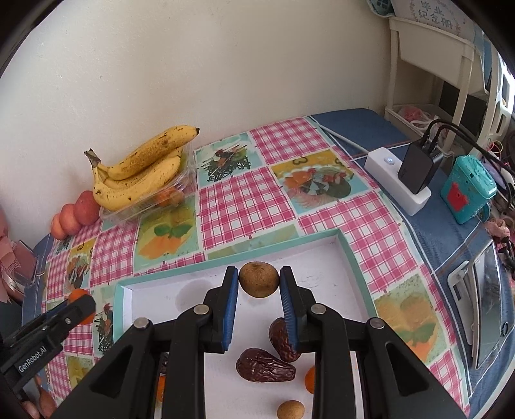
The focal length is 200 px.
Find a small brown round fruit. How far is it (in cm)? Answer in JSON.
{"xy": [258, 277], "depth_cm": 11.1}
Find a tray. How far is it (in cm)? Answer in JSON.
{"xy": [322, 262], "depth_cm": 20.1}
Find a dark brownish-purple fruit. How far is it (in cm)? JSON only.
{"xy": [256, 365], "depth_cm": 13.4}
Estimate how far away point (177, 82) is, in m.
0.27
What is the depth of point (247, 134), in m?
0.37
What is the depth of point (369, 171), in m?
0.26
